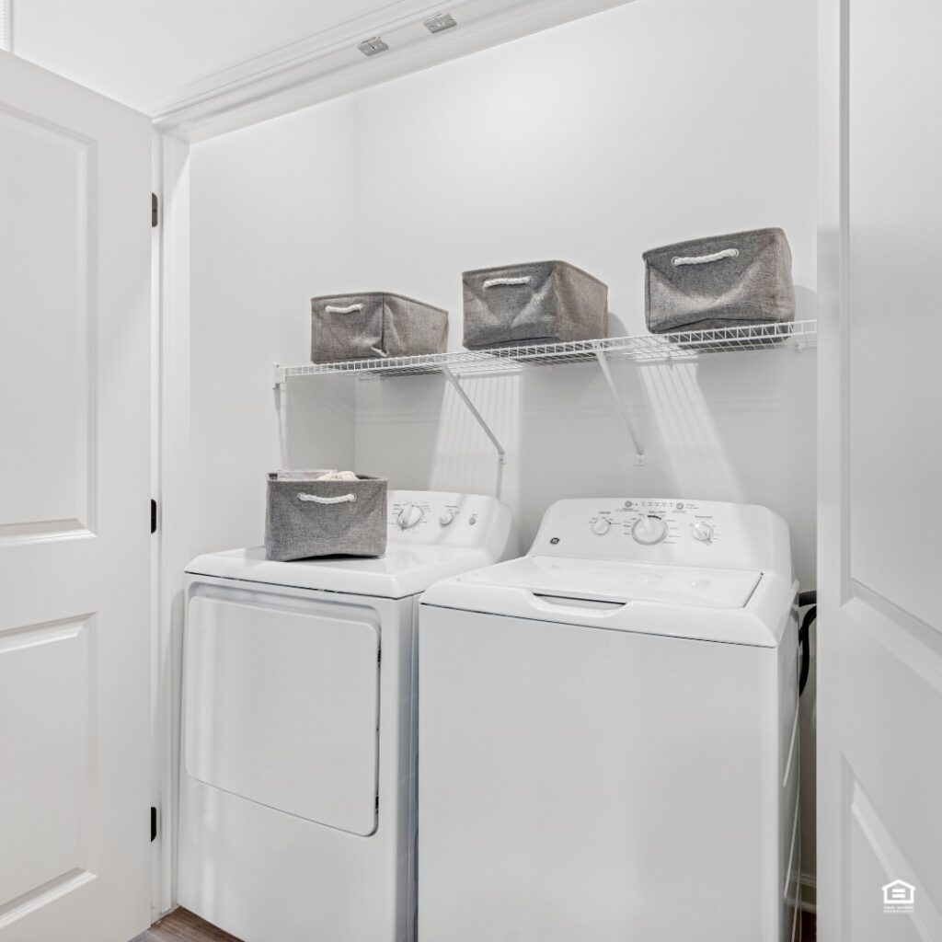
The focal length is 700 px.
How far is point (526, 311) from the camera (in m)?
1.827
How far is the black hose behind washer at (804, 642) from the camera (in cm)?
176.2
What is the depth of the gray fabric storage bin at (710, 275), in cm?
160.8
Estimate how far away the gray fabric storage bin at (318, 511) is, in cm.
172.4
